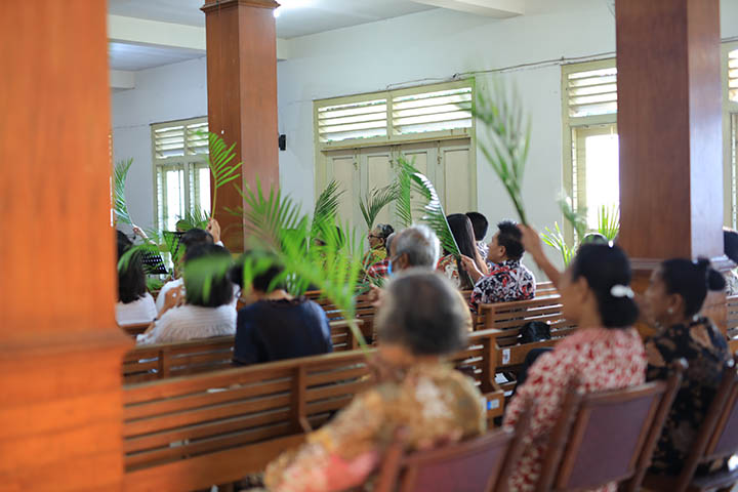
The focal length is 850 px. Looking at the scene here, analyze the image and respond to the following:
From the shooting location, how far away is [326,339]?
10.6ft

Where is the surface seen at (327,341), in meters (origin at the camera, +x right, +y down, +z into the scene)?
(-0.16, 0.37, 3.23)

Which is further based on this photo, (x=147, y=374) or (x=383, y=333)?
(x=147, y=374)

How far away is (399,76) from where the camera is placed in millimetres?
9539

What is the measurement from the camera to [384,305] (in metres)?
1.98

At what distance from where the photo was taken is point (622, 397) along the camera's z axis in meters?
2.27

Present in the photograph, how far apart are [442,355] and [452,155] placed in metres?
7.51

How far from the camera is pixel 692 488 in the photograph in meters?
2.79

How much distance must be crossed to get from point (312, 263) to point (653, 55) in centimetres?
214

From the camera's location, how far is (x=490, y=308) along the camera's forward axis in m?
4.47

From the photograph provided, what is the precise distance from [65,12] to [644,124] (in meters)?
2.75

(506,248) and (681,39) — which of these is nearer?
(681,39)

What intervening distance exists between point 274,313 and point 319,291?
2.11 meters

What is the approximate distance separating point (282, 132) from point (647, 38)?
7216mm

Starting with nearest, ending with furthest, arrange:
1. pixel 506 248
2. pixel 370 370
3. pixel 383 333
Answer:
1. pixel 383 333
2. pixel 370 370
3. pixel 506 248

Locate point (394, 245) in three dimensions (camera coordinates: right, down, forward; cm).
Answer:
(11, 0, 363)

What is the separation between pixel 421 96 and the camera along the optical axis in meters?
9.38

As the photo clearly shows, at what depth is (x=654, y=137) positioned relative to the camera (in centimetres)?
394

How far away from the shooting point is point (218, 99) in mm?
6141

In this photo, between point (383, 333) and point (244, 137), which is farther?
point (244, 137)

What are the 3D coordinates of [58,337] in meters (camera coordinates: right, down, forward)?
(-0.78, 0.23, 2.12)

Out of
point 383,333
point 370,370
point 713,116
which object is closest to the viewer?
point 383,333

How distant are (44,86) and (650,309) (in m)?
2.04
